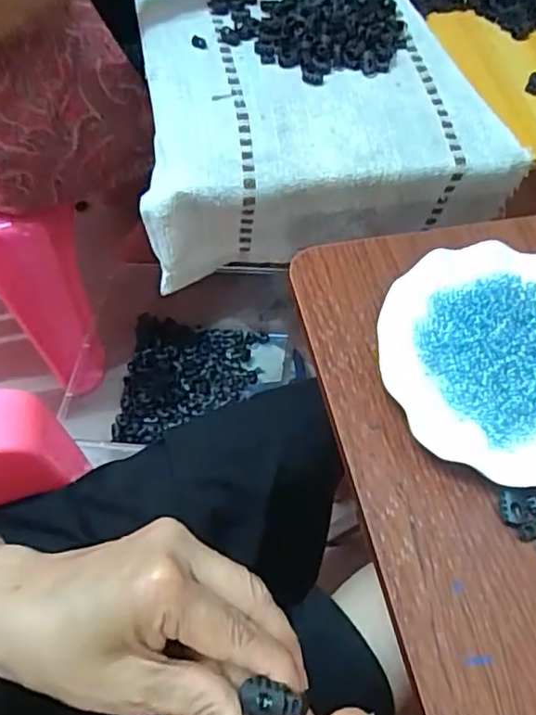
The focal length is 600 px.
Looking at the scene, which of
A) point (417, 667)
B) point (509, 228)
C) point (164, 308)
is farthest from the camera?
point (164, 308)

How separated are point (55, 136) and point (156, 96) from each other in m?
0.148

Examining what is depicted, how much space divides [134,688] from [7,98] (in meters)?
0.598

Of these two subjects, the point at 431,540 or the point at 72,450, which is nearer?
the point at 431,540

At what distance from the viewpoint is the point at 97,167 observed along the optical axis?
28.47 inches

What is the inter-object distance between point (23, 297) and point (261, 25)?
45.1 cm

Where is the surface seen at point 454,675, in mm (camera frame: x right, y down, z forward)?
(103, 174, 326)

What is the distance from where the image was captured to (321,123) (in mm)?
582

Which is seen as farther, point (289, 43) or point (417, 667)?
point (289, 43)

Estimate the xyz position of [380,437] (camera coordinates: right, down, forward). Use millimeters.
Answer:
(76, 52, 393)

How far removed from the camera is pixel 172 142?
22.65 inches

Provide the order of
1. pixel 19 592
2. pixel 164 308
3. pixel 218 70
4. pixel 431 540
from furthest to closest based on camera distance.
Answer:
pixel 164 308 > pixel 218 70 > pixel 431 540 > pixel 19 592

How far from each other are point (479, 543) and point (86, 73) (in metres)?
0.631

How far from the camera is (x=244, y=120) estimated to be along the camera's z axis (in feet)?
1.909

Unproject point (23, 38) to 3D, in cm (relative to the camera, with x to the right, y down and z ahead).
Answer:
(-24.8, -32.8, 63.4)

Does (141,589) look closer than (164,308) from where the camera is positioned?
Yes

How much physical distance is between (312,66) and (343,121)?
0.083 meters

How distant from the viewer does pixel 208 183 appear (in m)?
0.539

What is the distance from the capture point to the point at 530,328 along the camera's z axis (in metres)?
0.407

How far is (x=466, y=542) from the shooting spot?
36.2 centimetres

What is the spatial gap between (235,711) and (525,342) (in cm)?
28.9

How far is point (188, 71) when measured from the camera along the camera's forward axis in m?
0.607

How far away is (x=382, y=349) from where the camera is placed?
402 millimetres
